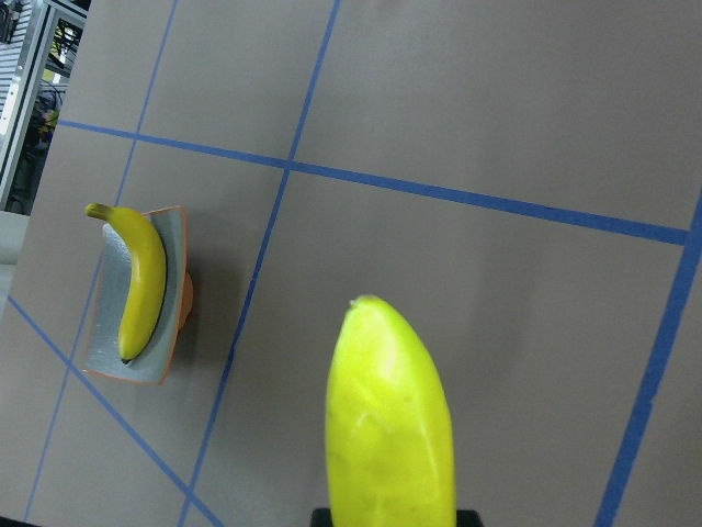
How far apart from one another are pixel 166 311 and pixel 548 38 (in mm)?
487

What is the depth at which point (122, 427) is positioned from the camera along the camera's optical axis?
70.5 centimetres

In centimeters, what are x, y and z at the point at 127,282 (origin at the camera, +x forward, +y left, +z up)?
(66.3, 29.3, -2.7)

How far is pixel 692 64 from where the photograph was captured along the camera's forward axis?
0.331 m

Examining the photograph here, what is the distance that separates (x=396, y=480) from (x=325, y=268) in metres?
0.387

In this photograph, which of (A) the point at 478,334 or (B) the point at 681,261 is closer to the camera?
(B) the point at 681,261

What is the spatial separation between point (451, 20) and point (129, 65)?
67.2 centimetres

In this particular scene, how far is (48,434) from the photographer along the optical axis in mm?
854

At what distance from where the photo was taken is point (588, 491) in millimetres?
326

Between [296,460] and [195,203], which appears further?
[195,203]

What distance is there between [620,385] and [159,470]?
1.783ft

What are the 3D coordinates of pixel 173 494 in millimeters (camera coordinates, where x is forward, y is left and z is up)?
(604, 212, -278)

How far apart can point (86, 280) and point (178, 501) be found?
0.449 metres

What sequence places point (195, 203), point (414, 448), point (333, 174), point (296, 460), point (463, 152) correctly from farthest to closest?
1. point (195, 203)
2. point (333, 174)
3. point (296, 460)
4. point (463, 152)
5. point (414, 448)

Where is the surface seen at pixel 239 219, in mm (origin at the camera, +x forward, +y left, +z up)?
(617, 136, 52)

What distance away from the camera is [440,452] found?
132 mm

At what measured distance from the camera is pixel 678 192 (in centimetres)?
32.4

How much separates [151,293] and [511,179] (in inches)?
17.23

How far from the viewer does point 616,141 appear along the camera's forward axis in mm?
353

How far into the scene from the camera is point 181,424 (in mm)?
621

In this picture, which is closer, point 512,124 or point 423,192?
point 512,124

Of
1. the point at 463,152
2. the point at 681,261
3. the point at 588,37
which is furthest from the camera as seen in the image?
the point at 463,152

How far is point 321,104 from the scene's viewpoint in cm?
55.8
